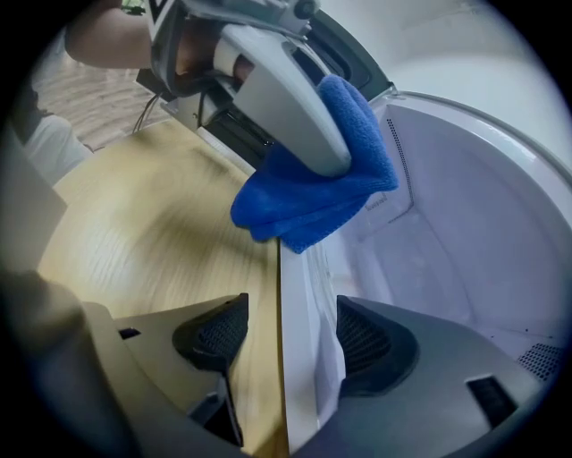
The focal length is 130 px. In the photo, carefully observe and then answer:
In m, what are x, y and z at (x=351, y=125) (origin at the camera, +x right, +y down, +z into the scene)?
(0.043, -0.069, 0.073)

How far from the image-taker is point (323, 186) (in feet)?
0.343

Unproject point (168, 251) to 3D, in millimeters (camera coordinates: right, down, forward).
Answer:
(-95, 18, 85)

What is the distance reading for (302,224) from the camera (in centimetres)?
12.2

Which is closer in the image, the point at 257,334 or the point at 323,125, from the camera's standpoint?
the point at 323,125

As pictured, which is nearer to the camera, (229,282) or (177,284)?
(177,284)

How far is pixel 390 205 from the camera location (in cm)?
27.6

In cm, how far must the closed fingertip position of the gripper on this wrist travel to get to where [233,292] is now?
4.1

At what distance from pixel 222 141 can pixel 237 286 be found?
0.218m

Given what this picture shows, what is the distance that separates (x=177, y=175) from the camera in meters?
0.120

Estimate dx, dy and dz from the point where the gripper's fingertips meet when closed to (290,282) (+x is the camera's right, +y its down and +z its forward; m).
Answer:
(0.009, -0.002, 0.018)

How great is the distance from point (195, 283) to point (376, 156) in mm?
162

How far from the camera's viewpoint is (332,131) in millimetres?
74

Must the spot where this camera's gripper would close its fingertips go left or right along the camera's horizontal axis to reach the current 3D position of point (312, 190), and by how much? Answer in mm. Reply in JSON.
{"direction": "right", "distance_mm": 27}

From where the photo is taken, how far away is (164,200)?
0.099m

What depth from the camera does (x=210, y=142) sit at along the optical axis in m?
0.184

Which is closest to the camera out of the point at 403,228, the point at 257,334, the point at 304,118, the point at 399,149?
the point at 304,118

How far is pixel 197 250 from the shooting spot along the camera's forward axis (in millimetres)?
104

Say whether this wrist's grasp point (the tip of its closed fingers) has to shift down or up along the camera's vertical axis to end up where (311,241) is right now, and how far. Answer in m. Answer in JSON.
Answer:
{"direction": "up", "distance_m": 0.041}

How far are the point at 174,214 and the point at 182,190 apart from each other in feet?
0.103

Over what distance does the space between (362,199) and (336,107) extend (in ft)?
0.235

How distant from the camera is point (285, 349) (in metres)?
0.091

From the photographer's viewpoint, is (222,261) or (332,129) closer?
(332,129)

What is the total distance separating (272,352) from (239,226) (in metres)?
0.135

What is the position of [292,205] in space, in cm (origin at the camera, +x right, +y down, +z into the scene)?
(0.4, -2.1, 12.0)

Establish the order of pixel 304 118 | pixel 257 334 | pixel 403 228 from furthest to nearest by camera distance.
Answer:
pixel 403 228, pixel 257 334, pixel 304 118
